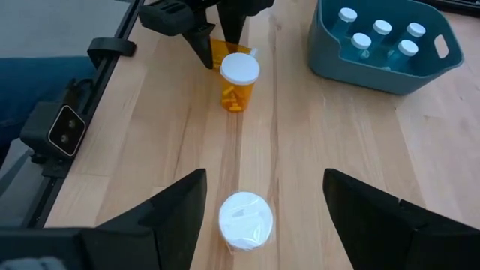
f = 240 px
Prompt: From the viewpoint of someone looking back toward the camera, is the bottle near column 407, row 49 right of the close white cap near column 241, row 67?
[1] no
[2] yes
Response: [1] no

Prompt: Would moving the bottle near column 407, row 49 rightward in the camera view bring it horizontally closer to the close white cap near column 241, row 67?
[1] yes
[2] no
Response: [2] no

